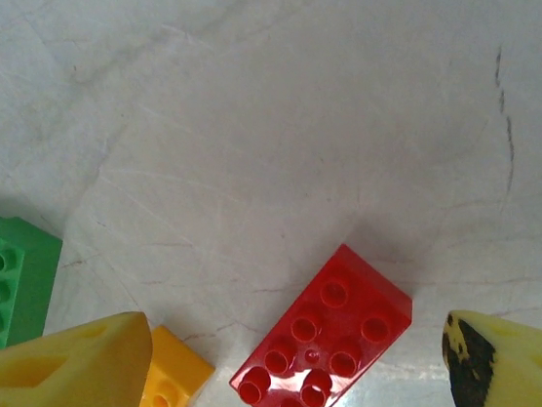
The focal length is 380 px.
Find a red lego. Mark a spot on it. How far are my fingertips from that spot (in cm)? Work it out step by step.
Where the fingertips would meet: at (295, 331), depth: about 9.3 cm
Red lego: at (323, 343), depth: about 12.5 cm
Ahead = object depth - fingertip depth = 12.5 - 9.3 = 3.2 cm
Right of the fingertips: about 0.9 cm
Down from the fingertips: about 1.6 cm
Distance = sqrt(ahead^2 + right^2 + down^2) = sqrt(3.2^2 + 0.9^2 + 1.6^2) = 3.7 cm
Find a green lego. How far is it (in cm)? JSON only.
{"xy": [12, 278], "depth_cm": 16.6}
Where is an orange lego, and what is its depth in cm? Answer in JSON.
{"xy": [175, 381], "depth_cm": 14.5}
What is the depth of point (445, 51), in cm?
12.4
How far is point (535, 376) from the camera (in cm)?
6.1
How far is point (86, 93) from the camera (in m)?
0.169
